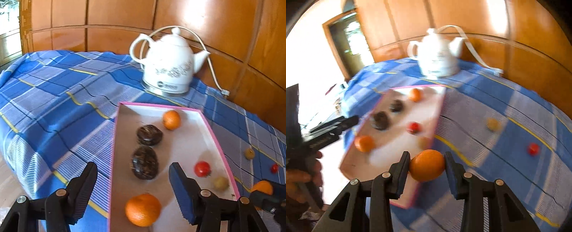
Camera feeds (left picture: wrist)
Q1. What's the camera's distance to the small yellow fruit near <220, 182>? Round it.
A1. Close to 18 centimetres.

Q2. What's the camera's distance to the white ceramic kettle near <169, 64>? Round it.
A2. Close to 35 centimetres.

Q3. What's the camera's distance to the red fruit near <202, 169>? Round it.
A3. Close to 20 centimetres.

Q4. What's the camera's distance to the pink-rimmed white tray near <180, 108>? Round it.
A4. Close to 31 centimetres.

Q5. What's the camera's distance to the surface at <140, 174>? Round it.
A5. Close to 18 centimetres.

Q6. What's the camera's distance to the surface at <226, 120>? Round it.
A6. Close to 36 centimetres.

